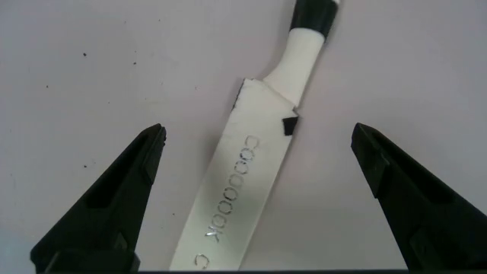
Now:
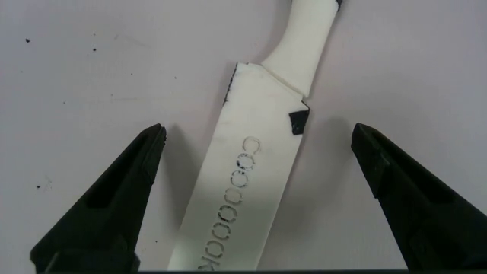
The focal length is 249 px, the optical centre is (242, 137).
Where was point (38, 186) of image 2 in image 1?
[85, 166]
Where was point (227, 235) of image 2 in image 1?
[232, 211]
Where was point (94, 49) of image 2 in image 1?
[137, 62]
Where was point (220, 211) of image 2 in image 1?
[227, 191]
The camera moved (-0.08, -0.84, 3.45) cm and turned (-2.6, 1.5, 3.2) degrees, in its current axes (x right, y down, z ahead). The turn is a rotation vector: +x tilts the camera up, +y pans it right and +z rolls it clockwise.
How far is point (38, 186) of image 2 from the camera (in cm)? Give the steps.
In image 1: (85, 166)
Lens distortion: small
With the camera's turn undone = (85, 166) rotated by (2.6, -1.5, -3.2) degrees = (78, 164)
Shift in x = 78 - 38 = 40 px
Pixels from centre = 78 - 242 = -164 px
Depth = (focal length · move right - pixels from centre · move ahead) / shift = (249 · (-0.08) - (-164) · 3.45) / 40 = (-19.92 - (-565.8)) / 40 = 545.88 / 40 = 13.6 cm
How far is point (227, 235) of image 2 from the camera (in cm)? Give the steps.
In image 1: (232, 211)
Lens distortion: small
With the camera's turn undone = (232, 211) rotated by (2.6, -1.5, -3.2) degrees = (229, 200)
Shift in y = 200 - 235 = -35 px
Pixels from centre = 200 - 137 = 63 px
Depth = (focal length · move down - pixels from centre · move ahead) / shift = (249 · (-0.84) - 63 · 3.45) / (-35) = (-209.16 - 217.35) / (-35) = -426.51 / (-35) = 12.2 cm
